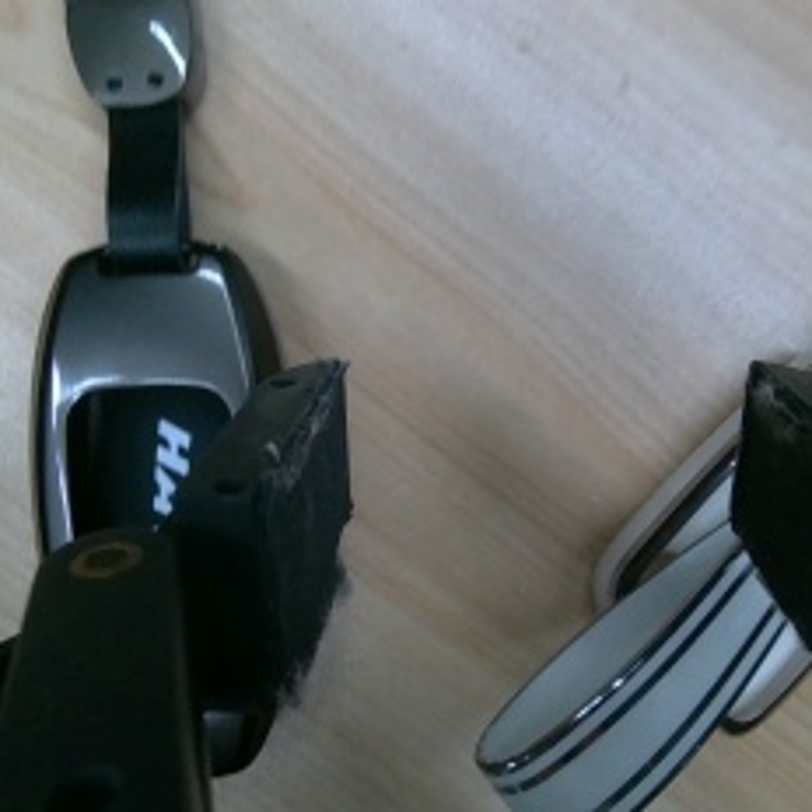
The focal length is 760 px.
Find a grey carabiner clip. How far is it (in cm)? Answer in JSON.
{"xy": [131, 22], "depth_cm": 12.4}
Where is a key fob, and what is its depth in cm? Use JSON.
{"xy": [155, 337], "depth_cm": 11.9}
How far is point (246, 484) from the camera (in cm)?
7.3
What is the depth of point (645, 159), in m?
0.144
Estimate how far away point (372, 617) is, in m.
0.140
